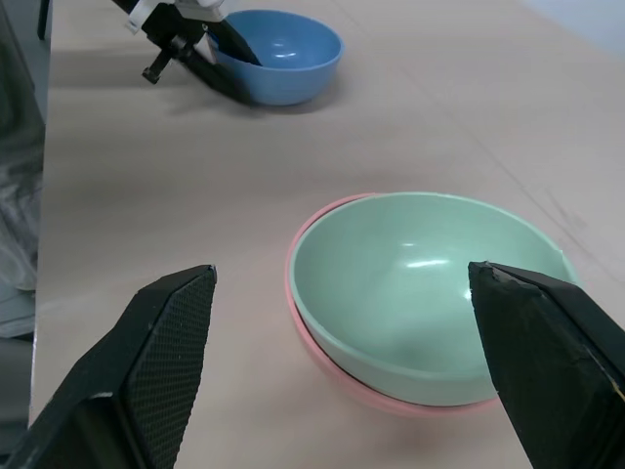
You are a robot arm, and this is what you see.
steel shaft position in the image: No steel shaft in view.
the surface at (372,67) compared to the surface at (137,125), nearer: The surface at (137,125).
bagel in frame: N.
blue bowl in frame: Y.
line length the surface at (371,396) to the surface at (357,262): 91 mm.
